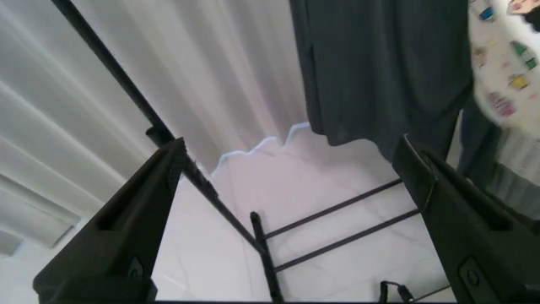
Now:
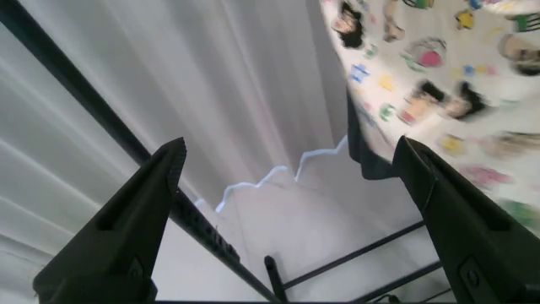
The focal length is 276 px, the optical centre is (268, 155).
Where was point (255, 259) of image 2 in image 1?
[242, 215]
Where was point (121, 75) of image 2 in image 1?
[125, 45]
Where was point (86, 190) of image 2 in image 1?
[96, 150]
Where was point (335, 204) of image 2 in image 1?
[316, 169]
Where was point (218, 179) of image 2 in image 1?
[214, 147]
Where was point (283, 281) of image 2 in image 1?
[265, 232]
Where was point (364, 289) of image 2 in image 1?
[335, 238]
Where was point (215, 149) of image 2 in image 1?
[209, 117]
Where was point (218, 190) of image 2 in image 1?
[214, 157]
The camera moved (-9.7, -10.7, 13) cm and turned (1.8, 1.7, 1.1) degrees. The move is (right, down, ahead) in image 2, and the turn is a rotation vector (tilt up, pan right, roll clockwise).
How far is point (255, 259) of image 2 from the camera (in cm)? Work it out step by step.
Match in image 1: (242, 215)
Lens distortion: small
With the camera's turn undone = (242, 215) rotated by (-1.8, -1.7, -1.1) degrees = (235, 225)
Disparity in y = 225 - 259 = -34 px
Pixels from centre = 225 - 155 = 70 px
Depth = (focal length · move down - pixels from centre · move ahead) / disparity = (276 · (-10.7) - 70 · 13) / (-34) = (-2953.2 - 910) / (-34) = -3863.2 / (-34) = 113.6 cm
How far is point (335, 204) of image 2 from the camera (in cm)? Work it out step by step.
Match in image 1: (316, 169)
Lens distortion: small
With the camera's turn undone = (316, 169) rotated by (-1.8, -1.7, -1.1) degrees = (308, 177)
Disparity in x = 308 - 335 = -27 px
Pixels from centre = 308 - 268 = 40 px
Depth = (focal length · move right - pixels from centre · move ahead) / disparity = (276 · (-9.7) - 40 · 13) / (-27) = (-2677.2 - 520) / (-27) = -3197.2 / (-27) = 118.4 cm
